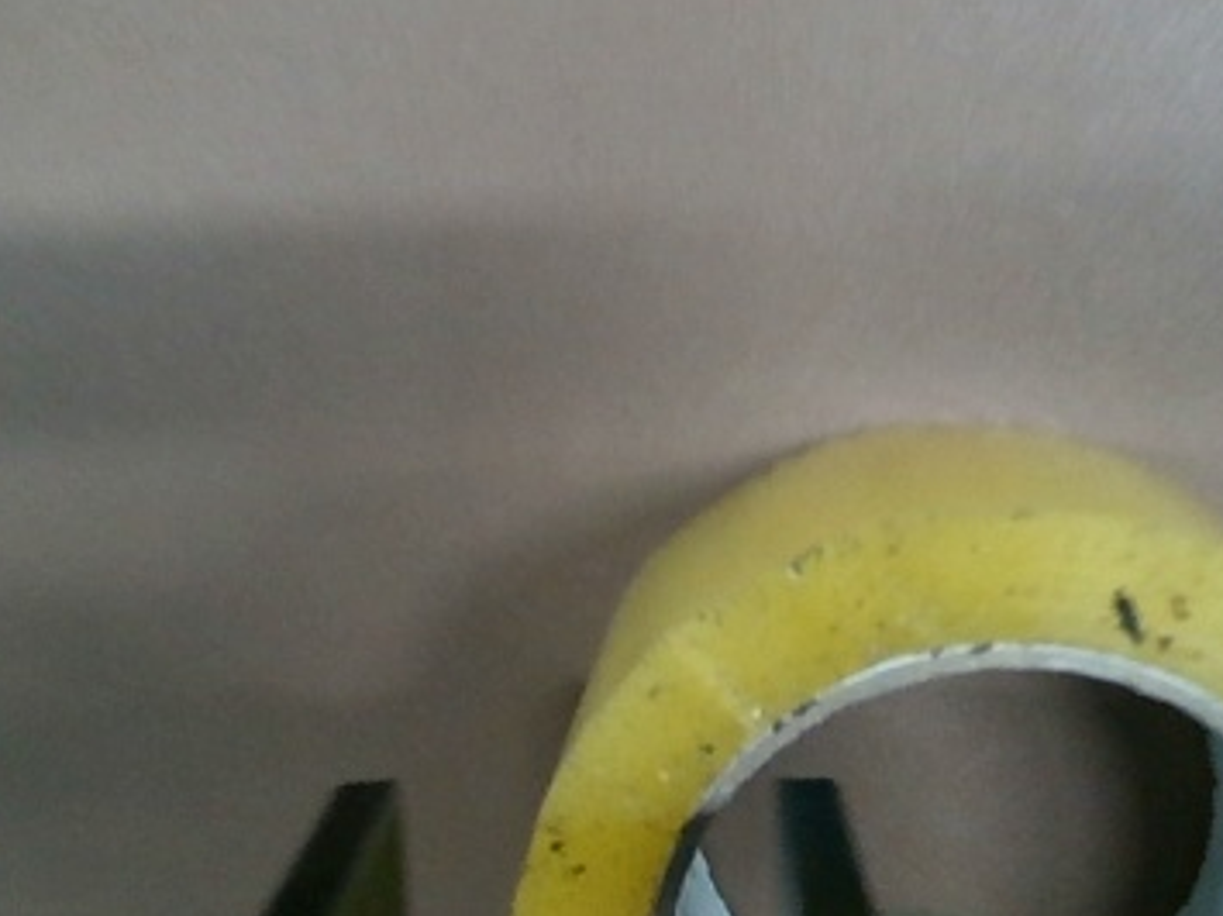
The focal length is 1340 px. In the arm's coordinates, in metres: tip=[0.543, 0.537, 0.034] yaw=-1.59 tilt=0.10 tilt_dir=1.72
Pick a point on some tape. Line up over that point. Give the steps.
Tape: at (893, 559)
Spot straight below the gripper: (588, 841)
Error right in the picture ≈ 0.035 m
Error up in the picture ≈ 0.042 m
Picture right, in the arm's axes = (cos(yaw), sin(yaw)) = (cos(-1.59), sin(-1.59)) = (-0.019, -1.000)
Picture up, in the arm's axes = (-sin(yaw), cos(yaw)) = (1.000, -0.019)
Move = error right × picture right + error up × picture up = 0.035 × (-0.019, -1.000) + 0.042 × (1.000, -0.019) = (0.041, -0.036) m
Goal = tip + move = (0.543, 0.537) + (0.041, -0.036) = (0.584, 0.501) m
Length of the move = √(0.041² + (-0.036)²) = 0.055 m
Already lined up (within 0.02 m)? 0.055 ≥ 0.02, so no
